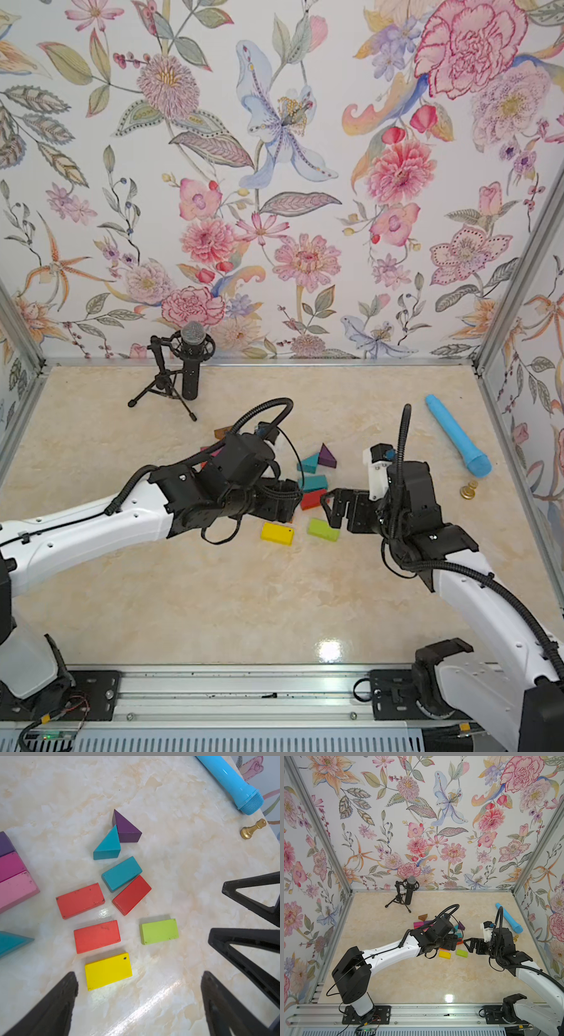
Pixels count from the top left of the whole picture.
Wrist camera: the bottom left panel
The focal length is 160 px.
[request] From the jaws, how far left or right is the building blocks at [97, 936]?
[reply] From here, 6.0 cm to the left.
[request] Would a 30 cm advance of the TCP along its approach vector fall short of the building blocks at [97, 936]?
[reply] no
